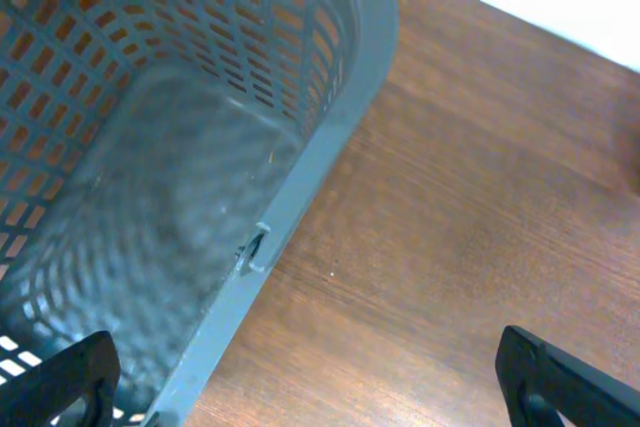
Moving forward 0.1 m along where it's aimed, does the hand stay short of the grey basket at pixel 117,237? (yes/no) Yes
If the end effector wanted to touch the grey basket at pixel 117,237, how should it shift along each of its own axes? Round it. 22 cm to the left, 14 cm down, 31 cm forward
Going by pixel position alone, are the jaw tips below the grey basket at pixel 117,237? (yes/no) Yes
